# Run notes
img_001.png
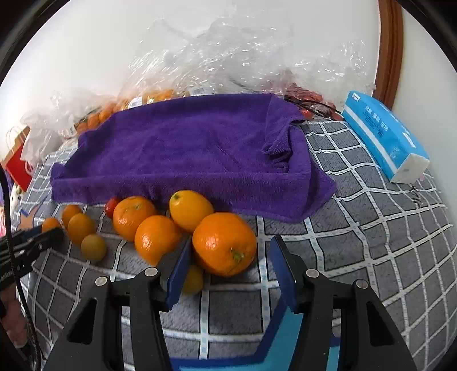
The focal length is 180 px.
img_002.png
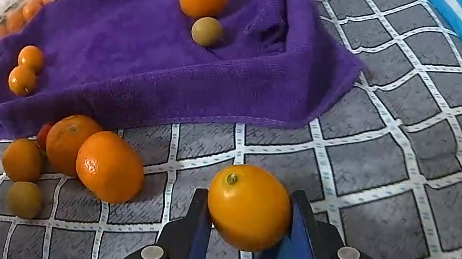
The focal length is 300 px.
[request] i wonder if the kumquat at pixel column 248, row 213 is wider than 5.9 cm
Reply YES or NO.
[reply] NO.
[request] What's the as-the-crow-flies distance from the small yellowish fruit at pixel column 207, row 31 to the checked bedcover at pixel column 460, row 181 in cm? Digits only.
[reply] 19.2
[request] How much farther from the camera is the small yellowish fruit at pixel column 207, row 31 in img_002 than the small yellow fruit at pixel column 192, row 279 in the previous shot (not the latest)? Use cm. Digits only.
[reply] 10.7
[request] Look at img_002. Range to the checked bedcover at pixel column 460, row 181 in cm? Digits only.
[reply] 12.0
